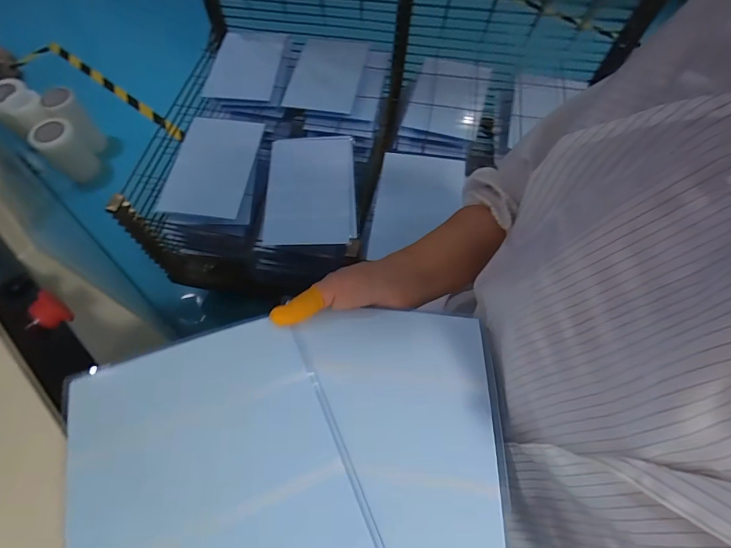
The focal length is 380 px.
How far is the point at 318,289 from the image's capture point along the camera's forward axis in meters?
0.327

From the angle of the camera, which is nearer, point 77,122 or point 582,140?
point 582,140

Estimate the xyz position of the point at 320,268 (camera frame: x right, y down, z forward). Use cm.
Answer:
(-10.1, -1.2, 82.7)

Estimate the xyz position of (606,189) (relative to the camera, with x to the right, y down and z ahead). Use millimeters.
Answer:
(134, -48, 225)

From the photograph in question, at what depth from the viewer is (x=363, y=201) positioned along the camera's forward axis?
1047 mm

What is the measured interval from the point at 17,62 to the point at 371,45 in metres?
2.069

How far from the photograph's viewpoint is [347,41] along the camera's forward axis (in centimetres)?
104.9

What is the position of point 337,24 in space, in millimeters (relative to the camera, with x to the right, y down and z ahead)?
(-80, -680, 1022)

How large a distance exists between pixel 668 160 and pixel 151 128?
184.1cm

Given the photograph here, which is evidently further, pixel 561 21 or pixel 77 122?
pixel 77 122

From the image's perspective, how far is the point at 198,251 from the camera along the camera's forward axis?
0.851 metres

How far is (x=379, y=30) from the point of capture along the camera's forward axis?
1013 mm

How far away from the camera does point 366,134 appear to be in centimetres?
92.7

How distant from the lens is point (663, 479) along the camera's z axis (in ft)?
0.558

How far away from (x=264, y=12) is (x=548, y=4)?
0.727 meters

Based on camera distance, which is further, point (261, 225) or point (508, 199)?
point (261, 225)

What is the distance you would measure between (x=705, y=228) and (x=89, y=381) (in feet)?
1.273

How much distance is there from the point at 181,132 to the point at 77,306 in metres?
0.606

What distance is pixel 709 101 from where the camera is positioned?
0.177 meters

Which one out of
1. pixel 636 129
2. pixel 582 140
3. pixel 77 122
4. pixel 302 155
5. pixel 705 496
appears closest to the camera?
pixel 705 496

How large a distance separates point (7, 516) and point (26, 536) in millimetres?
19

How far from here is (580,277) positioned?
0.805 ft

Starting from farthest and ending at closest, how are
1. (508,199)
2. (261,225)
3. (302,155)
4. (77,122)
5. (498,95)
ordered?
(77,122) → (498,95) → (302,155) → (261,225) → (508,199)
